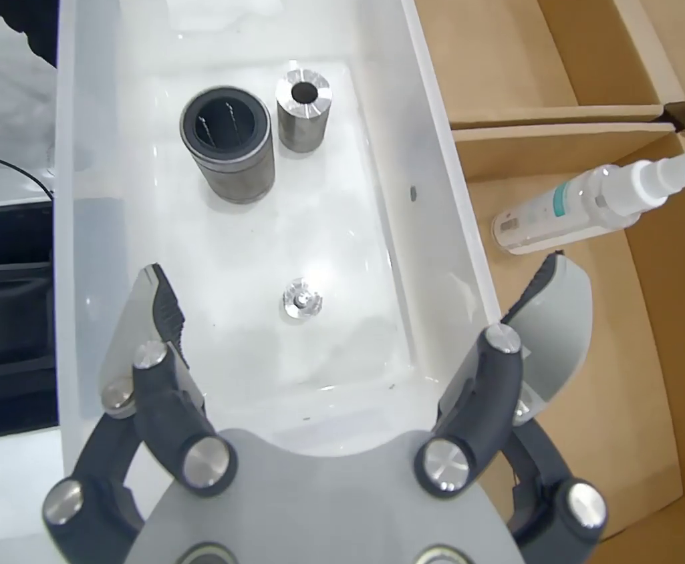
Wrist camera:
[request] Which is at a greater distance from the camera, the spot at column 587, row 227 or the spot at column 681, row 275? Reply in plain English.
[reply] The spot at column 681, row 275 lies farther out.
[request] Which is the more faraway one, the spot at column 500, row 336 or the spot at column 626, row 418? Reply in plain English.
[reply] Probably the spot at column 626, row 418.
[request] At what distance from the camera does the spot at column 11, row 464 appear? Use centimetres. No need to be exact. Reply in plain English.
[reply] 40 cm, roughly.
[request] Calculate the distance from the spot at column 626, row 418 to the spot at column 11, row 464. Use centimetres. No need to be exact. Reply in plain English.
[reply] It's about 69 cm.
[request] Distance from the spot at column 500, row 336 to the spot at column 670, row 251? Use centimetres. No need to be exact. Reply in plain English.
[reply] About 29 cm.
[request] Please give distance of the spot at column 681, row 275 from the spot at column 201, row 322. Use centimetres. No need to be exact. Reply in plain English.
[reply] About 38 cm, straight-line.
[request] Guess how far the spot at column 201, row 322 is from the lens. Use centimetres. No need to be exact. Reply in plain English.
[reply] Around 23 cm.
